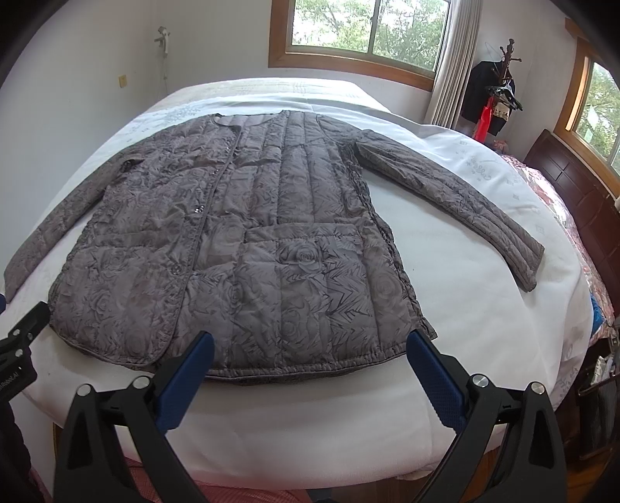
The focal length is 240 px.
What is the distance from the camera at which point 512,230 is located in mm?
310

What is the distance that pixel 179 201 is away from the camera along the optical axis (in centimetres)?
27.0

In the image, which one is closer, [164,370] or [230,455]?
[164,370]

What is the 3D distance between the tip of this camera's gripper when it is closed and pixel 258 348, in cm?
5.7

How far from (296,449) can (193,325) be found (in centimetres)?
12.3

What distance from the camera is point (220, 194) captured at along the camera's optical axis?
0.920ft

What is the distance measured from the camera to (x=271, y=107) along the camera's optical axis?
549mm

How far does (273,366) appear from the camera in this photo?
6.26 inches

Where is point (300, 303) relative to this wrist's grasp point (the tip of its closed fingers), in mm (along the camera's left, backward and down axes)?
(8, -58, -5)

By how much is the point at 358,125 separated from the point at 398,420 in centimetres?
57.2

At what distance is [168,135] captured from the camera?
1.400 feet

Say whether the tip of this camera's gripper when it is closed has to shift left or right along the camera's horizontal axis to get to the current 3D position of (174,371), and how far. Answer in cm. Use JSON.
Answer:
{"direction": "left", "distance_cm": 5.1}

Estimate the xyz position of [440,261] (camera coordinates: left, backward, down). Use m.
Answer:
(-0.159, -0.259, -0.004)

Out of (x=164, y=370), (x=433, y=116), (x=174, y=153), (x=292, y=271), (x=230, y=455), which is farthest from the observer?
(x=433, y=116)

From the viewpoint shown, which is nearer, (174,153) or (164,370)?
(164,370)

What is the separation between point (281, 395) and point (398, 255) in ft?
0.559

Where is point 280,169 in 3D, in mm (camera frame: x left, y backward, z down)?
(42, -322, -137)

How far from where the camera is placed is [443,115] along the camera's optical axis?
5.080 feet

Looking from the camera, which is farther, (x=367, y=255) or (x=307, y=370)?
(x=367, y=255)

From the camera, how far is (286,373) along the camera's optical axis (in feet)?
0.517

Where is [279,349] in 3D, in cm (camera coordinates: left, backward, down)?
(2.2, -16.5, 6.2)

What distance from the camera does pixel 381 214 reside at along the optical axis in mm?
298

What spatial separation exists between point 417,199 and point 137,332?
1.281ft

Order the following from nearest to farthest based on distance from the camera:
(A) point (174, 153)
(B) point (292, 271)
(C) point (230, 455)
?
1. (C) point (230, 455)
2. (B) point (292, 271)
3. (A) point (174, 153)

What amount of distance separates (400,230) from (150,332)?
292mm

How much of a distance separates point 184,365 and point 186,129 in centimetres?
56.0

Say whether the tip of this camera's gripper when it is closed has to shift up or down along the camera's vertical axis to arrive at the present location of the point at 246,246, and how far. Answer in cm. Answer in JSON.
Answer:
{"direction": "up", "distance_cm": 5.3}
